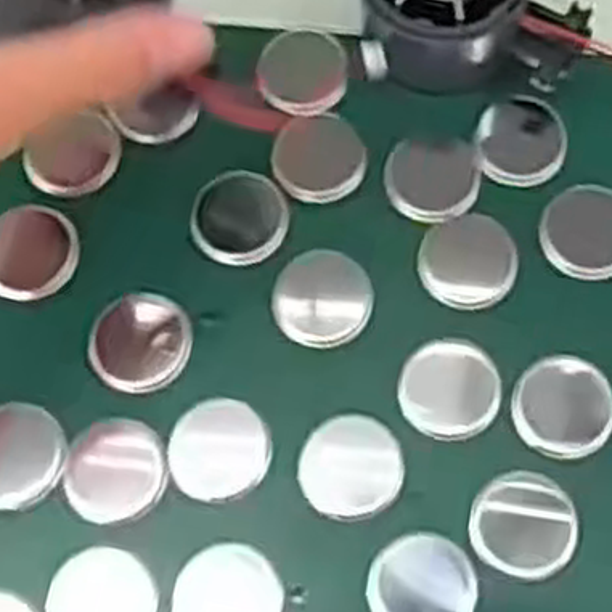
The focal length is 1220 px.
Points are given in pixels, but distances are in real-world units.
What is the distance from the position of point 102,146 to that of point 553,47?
0.495 ft

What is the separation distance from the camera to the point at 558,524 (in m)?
0.361

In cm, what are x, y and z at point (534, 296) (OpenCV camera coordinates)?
(7.2, -0.3, 38.1)

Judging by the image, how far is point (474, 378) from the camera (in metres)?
0.373

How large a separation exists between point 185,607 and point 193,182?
0.436 ft

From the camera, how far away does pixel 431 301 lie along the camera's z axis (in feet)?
1.254

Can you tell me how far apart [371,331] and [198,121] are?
9.2 cm

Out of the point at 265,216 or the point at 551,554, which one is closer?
the point at 551,554

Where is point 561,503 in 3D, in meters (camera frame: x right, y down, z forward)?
(0.076, 0.058, 0.363)

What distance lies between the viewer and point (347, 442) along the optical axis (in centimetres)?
37.1

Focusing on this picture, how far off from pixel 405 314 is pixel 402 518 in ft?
0.205

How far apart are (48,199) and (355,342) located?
11.1cm

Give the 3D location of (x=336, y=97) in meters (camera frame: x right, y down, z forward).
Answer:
(0.010, -0.070, 0.406)

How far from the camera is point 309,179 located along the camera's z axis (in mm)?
397

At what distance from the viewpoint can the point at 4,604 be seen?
1.198 ft

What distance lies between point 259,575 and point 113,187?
13.3cm

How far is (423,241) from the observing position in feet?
1.272

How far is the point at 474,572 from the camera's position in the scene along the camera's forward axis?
0.359 m

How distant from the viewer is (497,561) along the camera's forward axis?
1.180 feet
